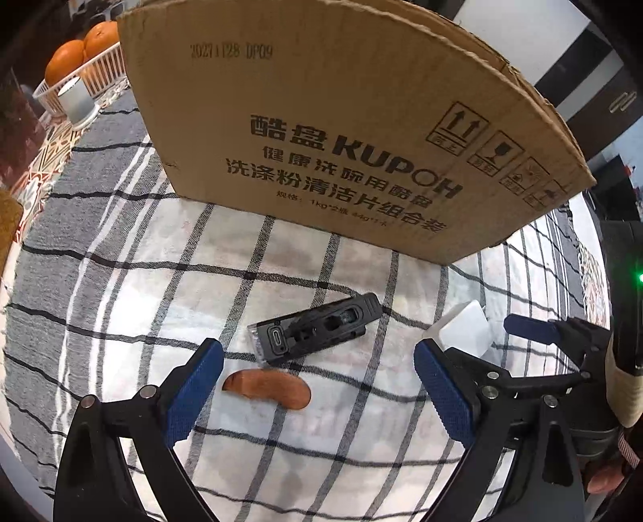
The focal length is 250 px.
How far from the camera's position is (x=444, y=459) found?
0.494 feet

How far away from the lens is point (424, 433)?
155 mm

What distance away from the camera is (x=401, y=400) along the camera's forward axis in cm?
16.0

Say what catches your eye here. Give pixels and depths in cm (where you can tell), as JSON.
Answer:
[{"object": "grey cup", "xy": [76, 100]}, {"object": "cardboard box", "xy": [342, 121], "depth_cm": 8.2}, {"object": "USB-C port", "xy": [277, 339], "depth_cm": 12.5}]

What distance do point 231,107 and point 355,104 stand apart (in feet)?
0.166

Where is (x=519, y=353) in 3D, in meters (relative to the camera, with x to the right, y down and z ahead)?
(0.220, 0.089, 0.194)

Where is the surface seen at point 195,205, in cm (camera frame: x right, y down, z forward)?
(-9.4, -5.2, 16.9)

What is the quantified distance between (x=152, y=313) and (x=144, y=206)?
3.49 inches

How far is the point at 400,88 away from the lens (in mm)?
62

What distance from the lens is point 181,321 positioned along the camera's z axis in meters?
0.147

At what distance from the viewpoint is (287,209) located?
0.159 m

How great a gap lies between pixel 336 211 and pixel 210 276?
3.75 inches

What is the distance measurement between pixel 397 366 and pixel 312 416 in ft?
0.233

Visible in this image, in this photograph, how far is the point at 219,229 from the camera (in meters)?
0.168

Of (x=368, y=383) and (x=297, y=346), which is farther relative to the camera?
(x=368, y=383)

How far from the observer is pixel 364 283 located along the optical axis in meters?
0.179

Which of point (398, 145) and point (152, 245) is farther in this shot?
point (152, 245)

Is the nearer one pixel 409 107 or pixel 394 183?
pixel 409 107
